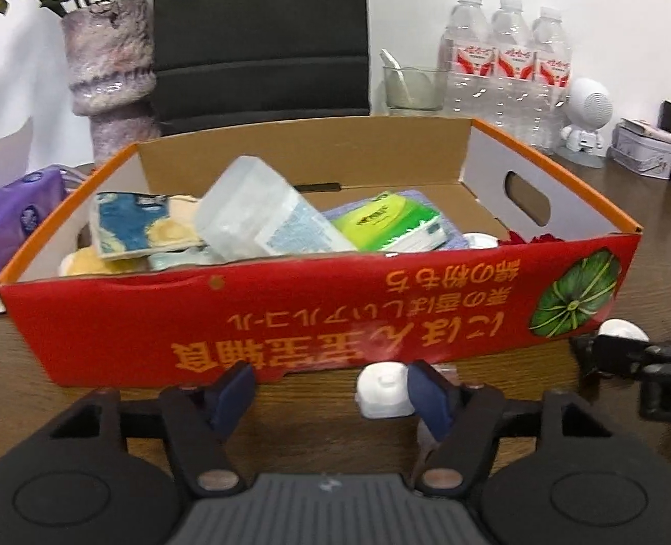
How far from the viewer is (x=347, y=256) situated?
143 mm

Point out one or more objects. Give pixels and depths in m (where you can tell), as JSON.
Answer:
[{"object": "clear plastic tub", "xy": [264, 217]}, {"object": "green packet", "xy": [387, 217], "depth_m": 0.224}, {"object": "red cardboard box", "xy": [315, 330], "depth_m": 0.159}, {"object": "small white cap", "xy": [382, 389], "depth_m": 0.165}]

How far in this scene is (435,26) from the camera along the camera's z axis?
451 millimetres

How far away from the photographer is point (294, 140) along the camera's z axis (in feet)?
1.099

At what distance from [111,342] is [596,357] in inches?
9.45

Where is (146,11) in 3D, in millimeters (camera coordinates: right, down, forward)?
(-249, -347, 375)

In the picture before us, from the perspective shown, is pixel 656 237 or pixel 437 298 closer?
pixel 437 298

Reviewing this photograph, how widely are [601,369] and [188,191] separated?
361mm

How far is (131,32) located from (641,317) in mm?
600

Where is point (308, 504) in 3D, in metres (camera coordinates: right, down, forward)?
(-0.004, 0.037, 0.053)

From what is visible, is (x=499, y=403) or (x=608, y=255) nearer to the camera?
(x=499, y=403)

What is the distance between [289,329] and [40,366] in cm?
16.9

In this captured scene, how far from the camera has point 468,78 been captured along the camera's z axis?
1.450ft

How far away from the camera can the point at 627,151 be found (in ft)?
1.600

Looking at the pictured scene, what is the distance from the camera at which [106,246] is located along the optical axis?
0.539 ft

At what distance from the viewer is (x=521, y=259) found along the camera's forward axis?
14.9cm

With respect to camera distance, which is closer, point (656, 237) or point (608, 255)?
point (608, 255)

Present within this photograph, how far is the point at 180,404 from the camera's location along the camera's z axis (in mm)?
85
